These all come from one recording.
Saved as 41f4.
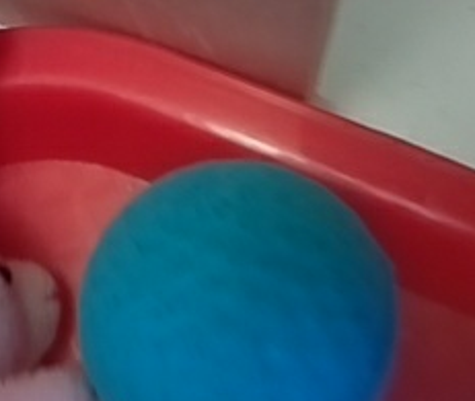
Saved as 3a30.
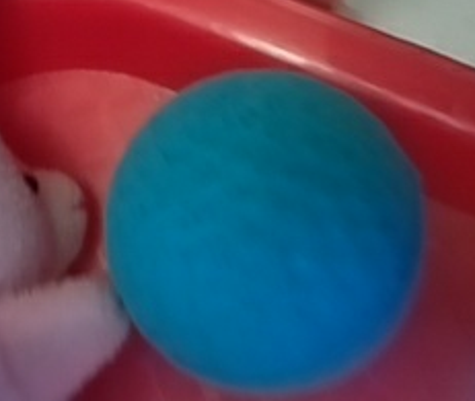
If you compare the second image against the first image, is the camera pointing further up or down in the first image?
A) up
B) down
A) up

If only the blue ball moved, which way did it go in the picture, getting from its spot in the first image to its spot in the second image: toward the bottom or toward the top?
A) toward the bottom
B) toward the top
B) toward the top

